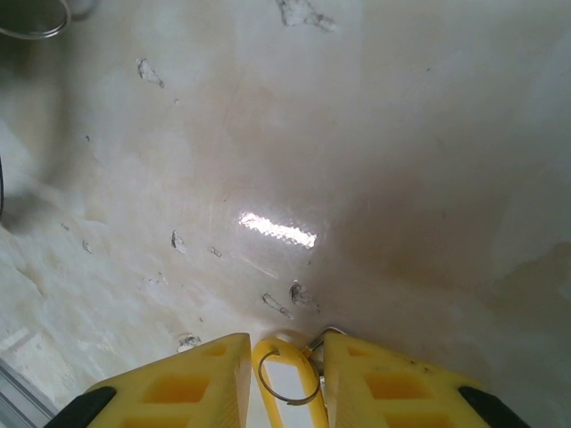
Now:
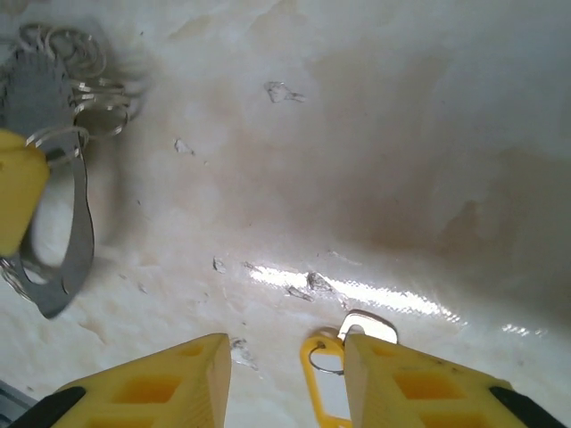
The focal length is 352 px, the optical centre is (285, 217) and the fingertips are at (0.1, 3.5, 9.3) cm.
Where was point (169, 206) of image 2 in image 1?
[124, 151]
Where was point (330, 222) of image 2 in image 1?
[334, 223]
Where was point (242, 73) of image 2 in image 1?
out of view
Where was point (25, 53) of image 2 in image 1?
out of view
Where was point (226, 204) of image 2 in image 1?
[196, 165]
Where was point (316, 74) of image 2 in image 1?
out of view
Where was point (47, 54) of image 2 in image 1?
out of view
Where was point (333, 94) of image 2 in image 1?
[381, 26]
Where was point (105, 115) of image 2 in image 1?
[51, 4]
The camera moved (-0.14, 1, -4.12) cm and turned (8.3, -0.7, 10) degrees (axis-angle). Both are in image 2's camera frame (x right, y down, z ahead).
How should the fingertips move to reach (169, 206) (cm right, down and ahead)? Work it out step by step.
Same point in image 1: (124, 151)
Lens distortion: small
Without the rotation = (124, 151) rotated by (-8.3, 0.7, -10) degrees = (126, 231)
Shift in x = 126 − 169 = -43 px
Pixels from centre = 126 − 285 = -159 px
Depth = (focal length × move right − pixels from centre × move ahead) ÷ shift = (352 × (-0.14) − (-159) × (-4.12)) ÷ (-43) = (-49.28 − 655.08) ÷ (-43) = -704.36 ÷ (-43) = 16.4 cm
Right of the camera = (x − centre x) × depth ÷ focal length = (169 − 285) × 16.4 ÷ 352 = -5.4 cm
Down from the camera = (y − centre y) × depth ÷ focal length = (206 − 217) × 16.4 ÷ 352 = -0.5 cm
Offset = (right, down, depth) − fingertips = (-5.4, -0.5, 16.4) − (0.1, 3.5, 9.3) = (-5.5, -4.0, 7.1) cm
Would the fingertips close on that exact spot? no
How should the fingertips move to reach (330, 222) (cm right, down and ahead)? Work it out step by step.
Same point in image 1: (334, 223)
Lens distortion: small
Without the rotation = (334, 223) rotated by (-8.3, 0.7, -10) degrees = (344, 265)
Shift in y = 265 − 222 = 43 px
Pixels from centre = 265 − 217 = 48 px
Depth = (focal length × move down − pixels from centre × move ahead) ÷ shift = (352 × 1 − 48 × (-4.12)) ÷ 43 = (352 − (-197.76)) ÷ 43 = 549.76 ÷ 43 = 12.8 cm
Right of the camera = (x − centre x) × depth ÷ focal length = (330 − 285) × 12.8 ÷ 352 = 1.6 cm
Down from the camera = (y − centre y) × depth ÷ focal length = (222 − 217) × 12.8 ÷ 352 = 0.2 cm
Offset = (right, down, depth) − fingertips = (1.6, 0.2, 12.8) − (0.1, 3.5, 9.3) = (1.5, -3.3, 3.5) cm
Would the fingertips close on that exact spot? no
